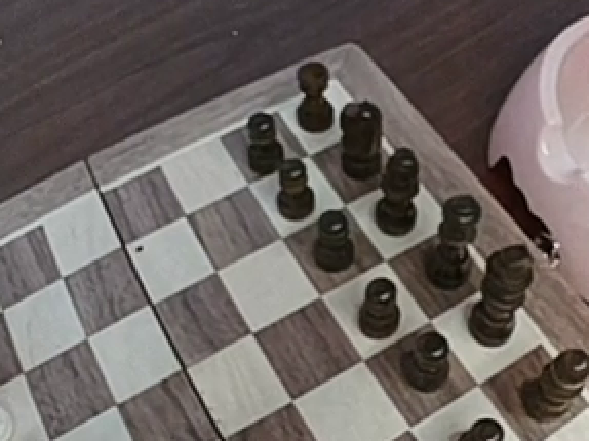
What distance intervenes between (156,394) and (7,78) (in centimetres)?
23.3

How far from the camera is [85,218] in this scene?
0.957 ft

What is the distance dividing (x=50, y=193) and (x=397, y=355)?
0.553 feet

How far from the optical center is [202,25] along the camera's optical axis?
1.281ft

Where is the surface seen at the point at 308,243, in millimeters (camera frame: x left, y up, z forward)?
(-6, -9, 276)

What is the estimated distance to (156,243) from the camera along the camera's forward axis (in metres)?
0.28

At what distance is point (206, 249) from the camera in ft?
0.91

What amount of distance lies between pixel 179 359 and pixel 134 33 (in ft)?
0.71

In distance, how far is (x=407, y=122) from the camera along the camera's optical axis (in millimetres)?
306

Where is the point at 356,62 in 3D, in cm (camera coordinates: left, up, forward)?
(-2.9, 7.7, 32.9)

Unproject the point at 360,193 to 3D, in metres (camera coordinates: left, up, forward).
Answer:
(-0.027, 0.011, 0.286)

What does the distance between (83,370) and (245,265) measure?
0.08m

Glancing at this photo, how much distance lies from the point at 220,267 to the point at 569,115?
0.18 m

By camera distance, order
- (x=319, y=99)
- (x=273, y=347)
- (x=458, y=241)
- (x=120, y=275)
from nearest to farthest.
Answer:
(x=458, y=241) → (x=273, y=347) → (x=120, y=275) → (x=319, y=99)

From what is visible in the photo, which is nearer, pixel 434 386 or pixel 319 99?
pixel 434 386

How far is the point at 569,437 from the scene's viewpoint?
222 millimetres

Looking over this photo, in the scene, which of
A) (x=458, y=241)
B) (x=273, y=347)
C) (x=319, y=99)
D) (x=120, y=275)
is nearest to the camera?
(x=458, y=241)

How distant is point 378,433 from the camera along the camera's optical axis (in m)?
0.23

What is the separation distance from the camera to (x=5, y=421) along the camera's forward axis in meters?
0.24

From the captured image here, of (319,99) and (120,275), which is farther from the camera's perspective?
(319,99)

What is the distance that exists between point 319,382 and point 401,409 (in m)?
0.03

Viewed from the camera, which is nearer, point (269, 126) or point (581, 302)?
point (581, 302)

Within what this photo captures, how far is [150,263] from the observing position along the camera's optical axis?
27.7cm
